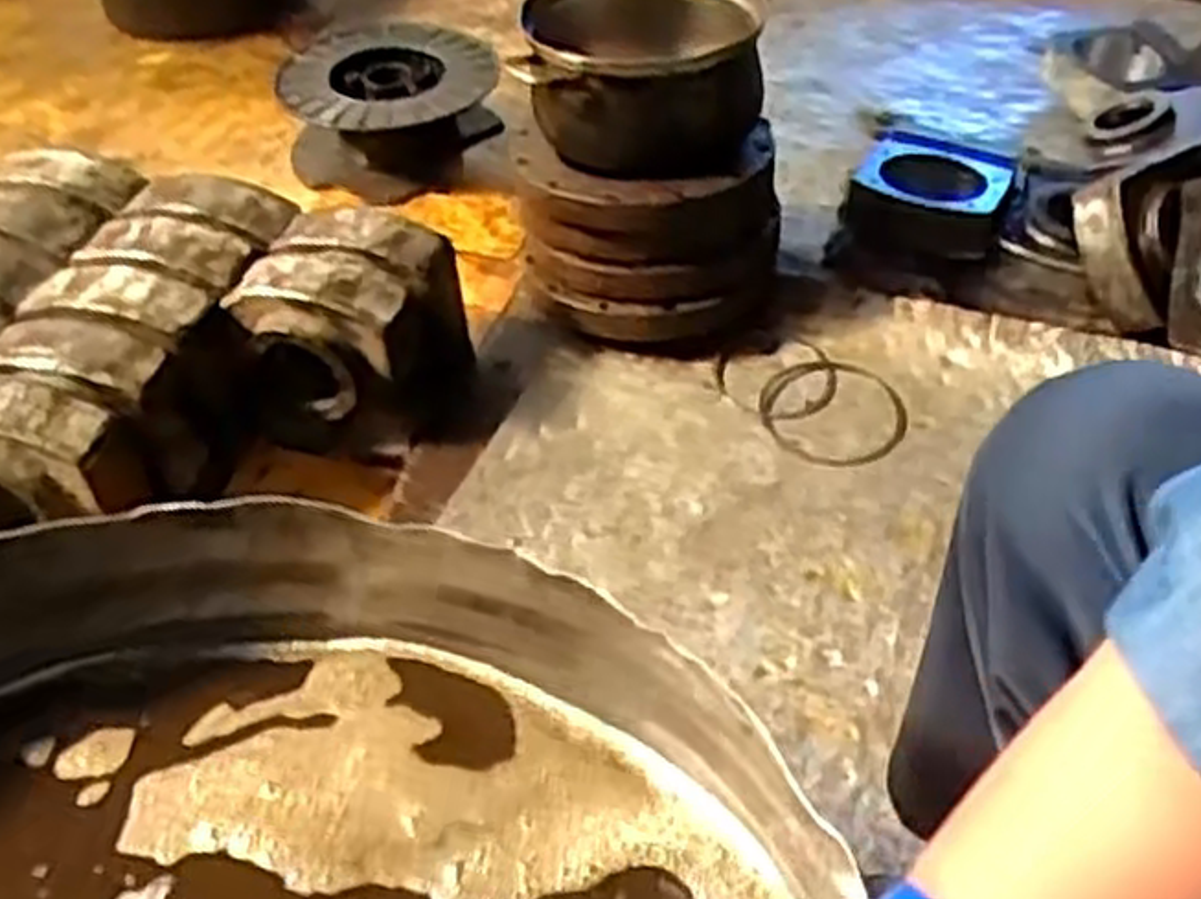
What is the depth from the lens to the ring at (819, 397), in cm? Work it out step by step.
Edge pixels: (754, 410), (908, 410)
Real size across the view ≈ 14.3 cm
Size in pixels = 908 - 754 = 154 px
Focal length ≈ 1310 px
Depth = focal length × real size / size in pixels = 1310 × 14.3 / 154 = 121.6 cm
